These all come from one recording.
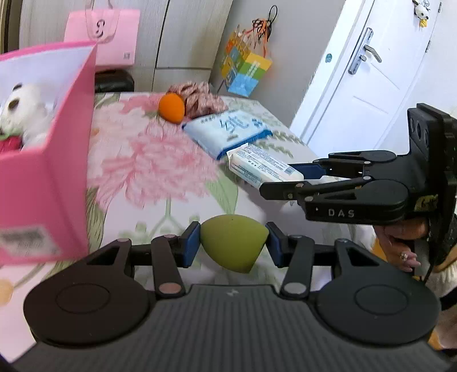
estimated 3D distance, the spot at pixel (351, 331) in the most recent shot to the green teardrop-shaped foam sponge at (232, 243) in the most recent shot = 0.088 m
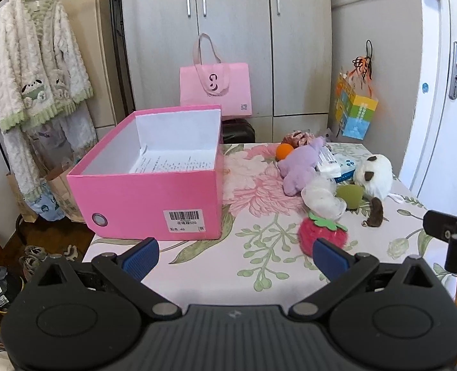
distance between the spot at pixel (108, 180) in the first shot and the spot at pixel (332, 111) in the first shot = 0.859 m
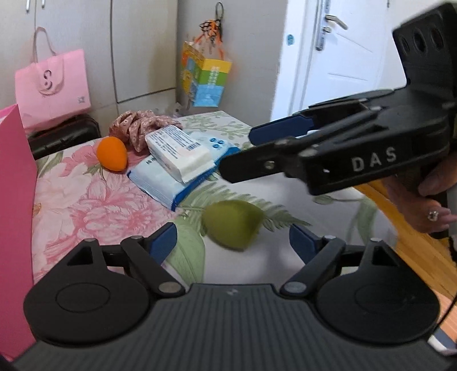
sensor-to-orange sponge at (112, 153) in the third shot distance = 0.229 m
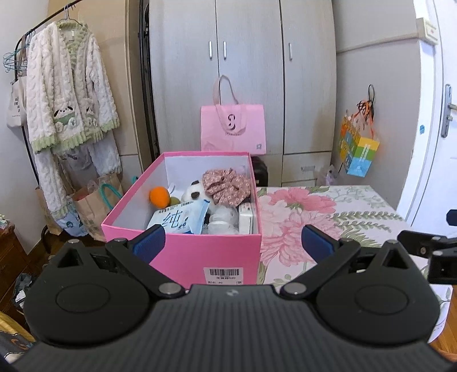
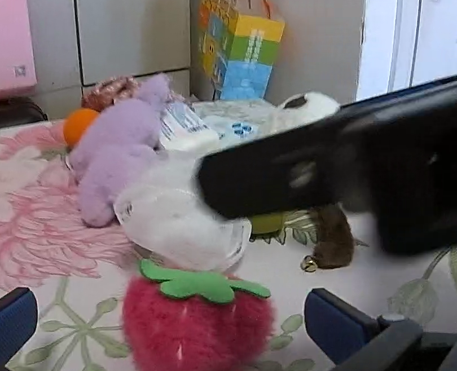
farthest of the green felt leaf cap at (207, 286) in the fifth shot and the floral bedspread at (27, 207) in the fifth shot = the floral bedspread
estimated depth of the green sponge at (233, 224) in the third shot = 0.175 m
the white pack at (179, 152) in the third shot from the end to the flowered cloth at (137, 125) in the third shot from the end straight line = 0.085 m
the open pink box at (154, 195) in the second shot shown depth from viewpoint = 0.275 m
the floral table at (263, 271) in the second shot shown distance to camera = 0.271 m
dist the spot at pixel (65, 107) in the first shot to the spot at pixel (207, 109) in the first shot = 0.239 m
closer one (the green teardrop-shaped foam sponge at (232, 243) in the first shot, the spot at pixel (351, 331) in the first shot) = the spot at pixel (351, 331) in the first shot
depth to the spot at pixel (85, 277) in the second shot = 0.078 m
